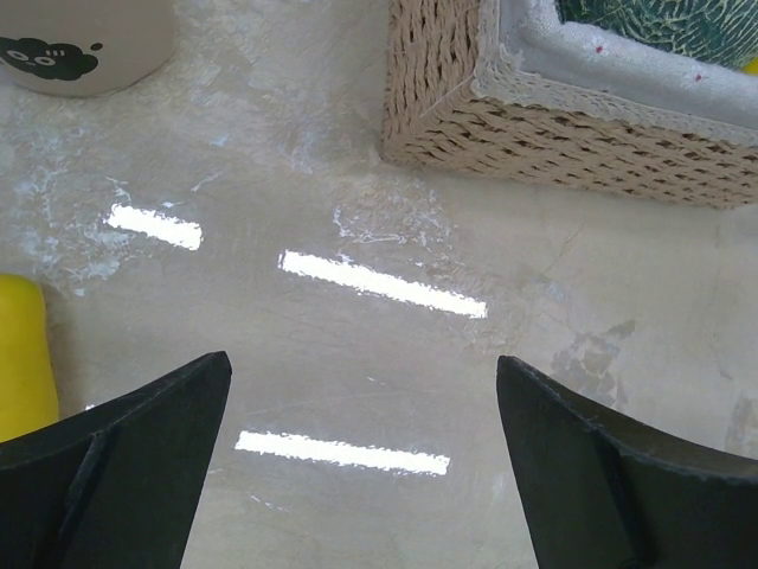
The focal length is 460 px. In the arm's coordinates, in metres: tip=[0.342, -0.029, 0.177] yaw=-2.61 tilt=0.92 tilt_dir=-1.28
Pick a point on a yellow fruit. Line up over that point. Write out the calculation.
Yellow fruit: at (27, 385)
Where the gripper would land: (295, 335)
Offset right in the picture ≈ -0.134 m
Offset up in the picture ≈ -0.021 m
Picture right, in the arm's axes = (cos(yaw), sin(yaw)) = (cos(-2.61), sin(-2.61)) = (-0.862, -0.507)
Picture up, in the arm's axes = (-sin(yaw), cos(yaw)) = (0.507, -0.862)
Move = offset right × picture right + offset up × picture up = -0.134 × (-0.862, -0.507) + (-0.021) × (0.507, -0.862) = (0.105, 0.086) m
Goal = tip + move = (0.342, -0.029) + (0.105, 0.086) = (0.447, 0.057) m
Distance to move = √(0.105² + 0.086²) = 0.136 m
Already lined up (within 0.02 m)? 0.136 ≥ 0.02, so no
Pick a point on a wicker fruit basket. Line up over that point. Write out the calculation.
Wicker fruit basket: at (441, 125)
Where the gripper would land: (295, 335)
Offset right in the picture ≈ 0.066 m
Offset up in the picture ≈ 0.118 m
Picture right, in the arm's axes = (cos(yaw), sin(yaw)) = (cos(-2.61), sin(-2.61)) = (-0.862, -0.507)
Picture up, in the arm's axes = (-sin(yaw), cos(yaw)) = (0.507, -0.862)
Move = offset right × picture right + offset up × picture up = 0.066 × (-0.862, -0.507) + 0.118 × (0.507, -0.862) = (0.003, -0.135) m
Goal = tip + move = (0.342, -0.029) + (0.003, -0.135) = (0.345, -0.164) m
Distance to move = √(0.003² + (-0.135)²) = 0.135 m
Already lined up (within 0.02 m)? 0.135 ≥ 0.02, so no
